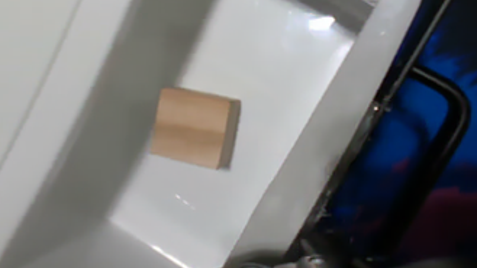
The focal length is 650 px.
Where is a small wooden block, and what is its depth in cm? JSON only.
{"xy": [197, 115], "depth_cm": 27.2}
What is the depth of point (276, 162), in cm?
29.8
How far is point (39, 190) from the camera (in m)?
0.222
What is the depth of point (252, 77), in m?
0.297
